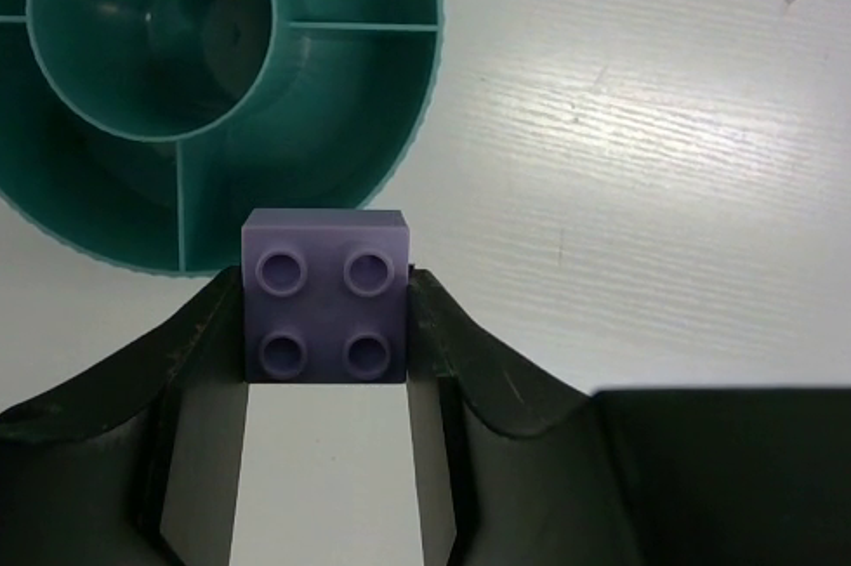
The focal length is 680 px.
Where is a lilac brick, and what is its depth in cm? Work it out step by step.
Location: (323, 269)
Endpoints: (325, 210), (325, 382)
Size in the image = 382 - 210 = 172 px
Actual size ≈ 3.3 cm
Distance = focal length * actual size / size in the image = 680 * 3.3 / 172 = 13.0 cm
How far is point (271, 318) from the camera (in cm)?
13.0
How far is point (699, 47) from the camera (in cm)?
28.1
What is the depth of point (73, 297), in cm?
30.3
